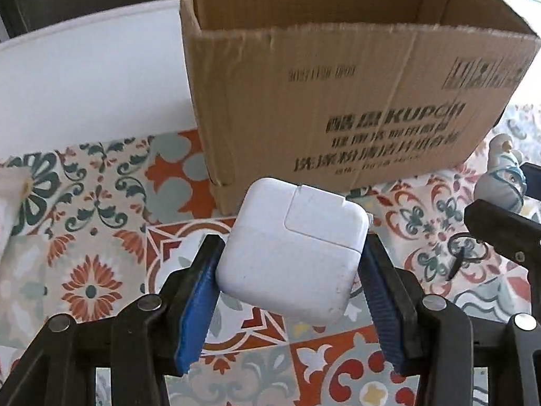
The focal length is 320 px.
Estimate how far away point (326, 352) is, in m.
0.185
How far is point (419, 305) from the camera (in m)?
0.075
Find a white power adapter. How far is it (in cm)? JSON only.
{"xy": [295, 240], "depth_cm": 10.0}
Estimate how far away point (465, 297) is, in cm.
20.9
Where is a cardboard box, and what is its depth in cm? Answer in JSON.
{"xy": [339, 68], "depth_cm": 14.5}
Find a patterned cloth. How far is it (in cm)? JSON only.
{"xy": [278, 401], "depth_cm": 16.3}
